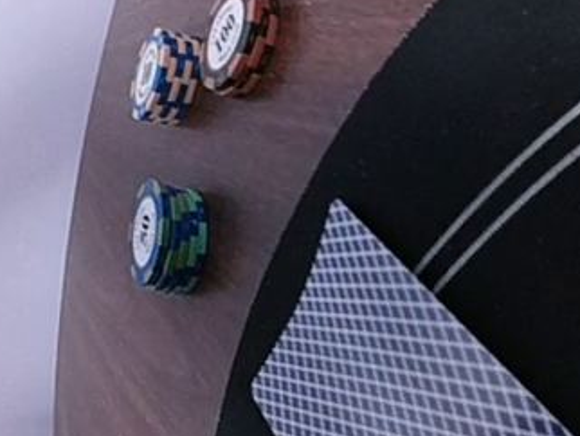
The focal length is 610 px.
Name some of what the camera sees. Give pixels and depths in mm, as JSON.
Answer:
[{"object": "single card", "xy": [416, 418], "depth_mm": 117}]

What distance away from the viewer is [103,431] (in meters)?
0.324

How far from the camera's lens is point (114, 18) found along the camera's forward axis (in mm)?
401

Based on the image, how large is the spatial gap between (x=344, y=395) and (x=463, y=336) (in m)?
0.039

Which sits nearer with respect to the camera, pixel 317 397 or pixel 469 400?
pixel 469 400

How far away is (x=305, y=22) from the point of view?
17.9cm

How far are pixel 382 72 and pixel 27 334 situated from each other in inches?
18.06

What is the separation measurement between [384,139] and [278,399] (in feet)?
0.245

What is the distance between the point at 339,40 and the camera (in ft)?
0.534

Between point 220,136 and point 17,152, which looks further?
point 17,152

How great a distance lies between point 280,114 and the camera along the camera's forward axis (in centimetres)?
18.5

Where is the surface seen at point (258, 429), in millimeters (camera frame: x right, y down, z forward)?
(-10, 61, 171)

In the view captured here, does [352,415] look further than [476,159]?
Yes

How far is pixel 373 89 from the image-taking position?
14.3cm

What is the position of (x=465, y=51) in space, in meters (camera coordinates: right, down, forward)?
(0.035, -0.035, 0.118)

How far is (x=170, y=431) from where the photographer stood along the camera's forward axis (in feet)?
0.778

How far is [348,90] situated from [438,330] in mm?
70

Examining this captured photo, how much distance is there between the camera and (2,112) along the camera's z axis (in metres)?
0.442
